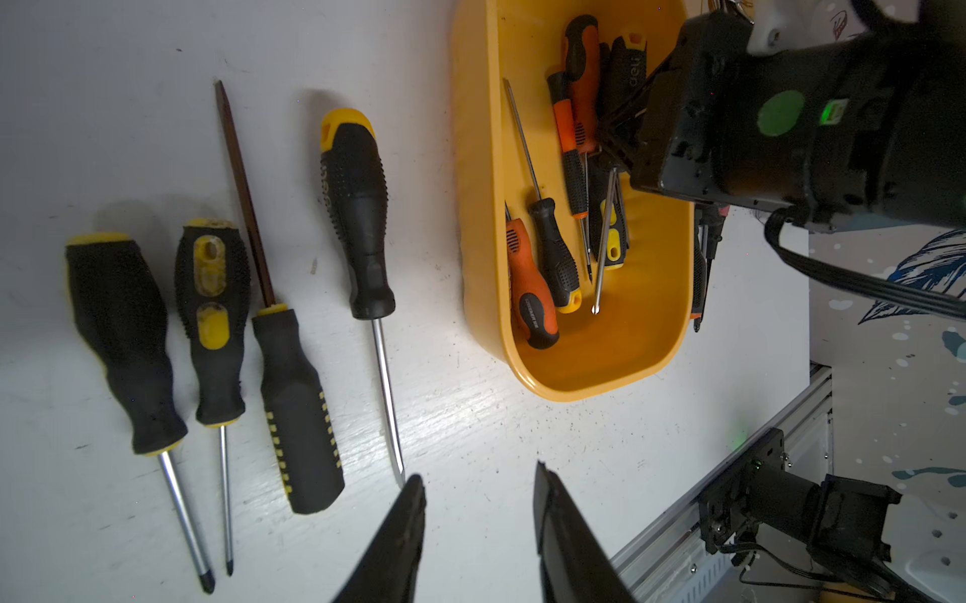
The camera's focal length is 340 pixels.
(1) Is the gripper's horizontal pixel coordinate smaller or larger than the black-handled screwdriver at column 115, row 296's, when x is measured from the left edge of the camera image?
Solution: Larger
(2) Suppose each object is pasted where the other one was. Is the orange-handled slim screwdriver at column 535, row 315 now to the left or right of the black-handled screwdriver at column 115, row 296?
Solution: Left
